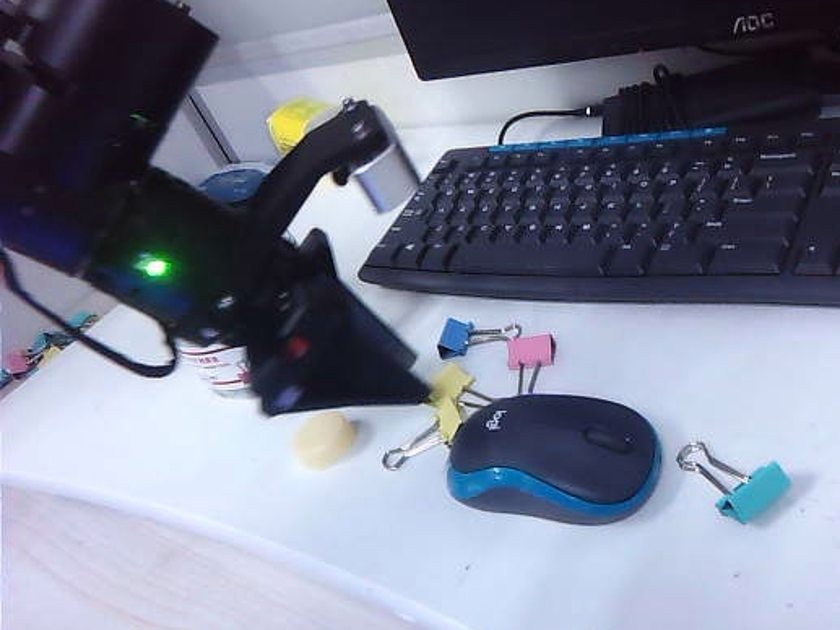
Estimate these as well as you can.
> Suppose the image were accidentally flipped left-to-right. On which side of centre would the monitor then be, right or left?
left
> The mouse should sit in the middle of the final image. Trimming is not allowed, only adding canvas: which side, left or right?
right
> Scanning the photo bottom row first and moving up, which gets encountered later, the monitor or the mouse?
the monitor
